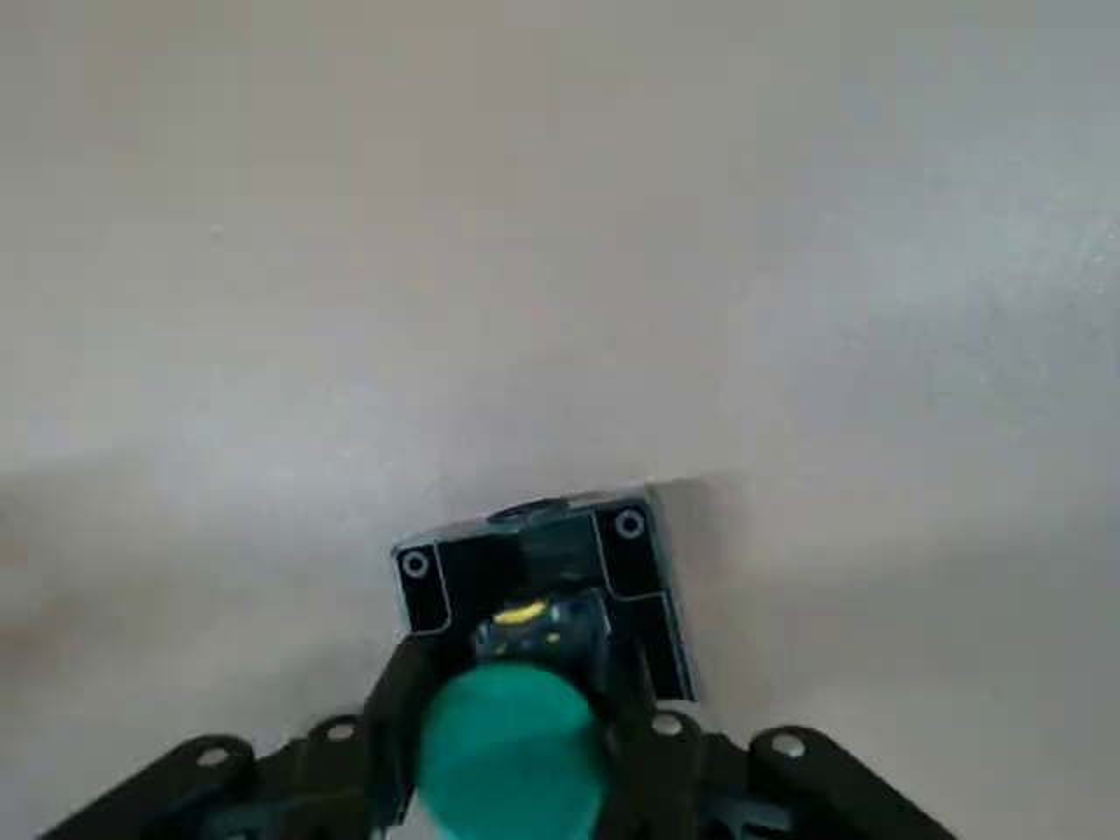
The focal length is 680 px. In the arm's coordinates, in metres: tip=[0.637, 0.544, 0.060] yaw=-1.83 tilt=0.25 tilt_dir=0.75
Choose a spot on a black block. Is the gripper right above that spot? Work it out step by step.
Black block: at (651, 615)
Where the gripper would land: (525, 660)
Error right in the picture ≈ 0.027 m
Error up in the picture ≈ 0.007 m
Picture right, in the arm's axes = (cos(yaw), sin(yaw)) = (cos(-1.83), sin(-1.83)) = (-0.256, -0.967)
Picture up, in the arm's axes = (-sin(yaw), cos(yaw)) = (0.967, -0.256)
Move = error right * picture right + error up * picture up = 0.027 * (-0.256, -0.967) + 0.007 * (0.967, -0.256) = (0.000, -0.028) m
Target = tip + move = (0.637, 0.544) + (0.000, -0.028) = (0.637, 0.516) m
Length of the move = sqrt(0.000^2 + (-0.028)^2) = 0.028 m
Lined up (within 0.02 m)? 0.028 >= 0.02, so no
